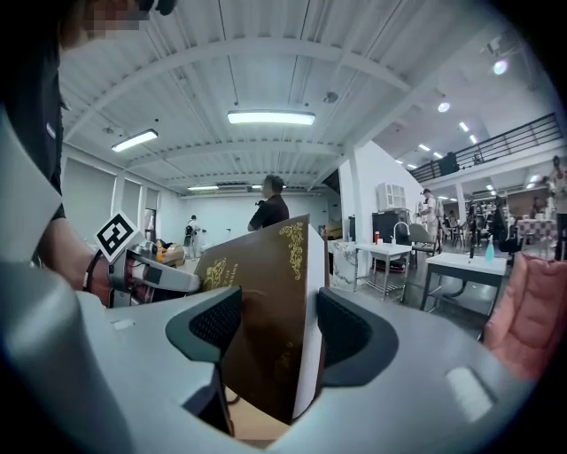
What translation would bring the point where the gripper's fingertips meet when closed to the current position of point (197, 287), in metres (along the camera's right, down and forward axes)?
(-0.096, 0.025, 0.033)

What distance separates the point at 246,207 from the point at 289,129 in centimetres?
321.9

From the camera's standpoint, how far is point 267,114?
1436 mm

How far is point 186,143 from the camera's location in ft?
7.264

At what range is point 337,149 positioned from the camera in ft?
8.675

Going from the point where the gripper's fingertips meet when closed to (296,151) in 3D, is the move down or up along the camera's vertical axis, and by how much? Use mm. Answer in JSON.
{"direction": "up", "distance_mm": 1574}

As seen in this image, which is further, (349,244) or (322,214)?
(322,214)

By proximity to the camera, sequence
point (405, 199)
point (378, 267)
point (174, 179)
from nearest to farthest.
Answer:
1. point (378, 267)
2. point (405, 199)
3. point (174, 179)

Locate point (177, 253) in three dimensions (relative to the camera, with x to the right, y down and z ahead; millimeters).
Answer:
(-3073, 869, 3362)

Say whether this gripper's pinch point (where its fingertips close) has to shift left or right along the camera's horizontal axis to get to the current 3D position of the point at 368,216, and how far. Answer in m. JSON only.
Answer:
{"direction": "right", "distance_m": 1.587}

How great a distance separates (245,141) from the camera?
2475 millimetres

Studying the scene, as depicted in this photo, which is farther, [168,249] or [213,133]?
[168,249]

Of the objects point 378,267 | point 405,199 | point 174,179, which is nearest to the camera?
point 378,267

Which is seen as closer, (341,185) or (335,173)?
(341,185)

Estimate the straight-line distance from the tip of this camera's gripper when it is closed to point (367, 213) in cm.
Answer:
261.6

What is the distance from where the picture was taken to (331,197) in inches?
204.27

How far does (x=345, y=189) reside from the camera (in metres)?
3.128

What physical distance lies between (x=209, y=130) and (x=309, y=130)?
185.6 centimetres

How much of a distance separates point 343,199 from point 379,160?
72.49 inches

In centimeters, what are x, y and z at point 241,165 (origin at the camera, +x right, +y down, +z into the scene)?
(-113.2, -167.5, 357.1)

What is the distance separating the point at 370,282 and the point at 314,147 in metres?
2.762

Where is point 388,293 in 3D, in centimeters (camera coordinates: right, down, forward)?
(168.1, 109.6, 162.4)

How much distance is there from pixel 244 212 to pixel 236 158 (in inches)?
82.23

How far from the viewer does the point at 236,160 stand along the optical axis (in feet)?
10.773

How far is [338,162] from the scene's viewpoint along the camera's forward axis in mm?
2974

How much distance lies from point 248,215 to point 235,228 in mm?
687

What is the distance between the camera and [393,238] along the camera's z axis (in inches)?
62.34
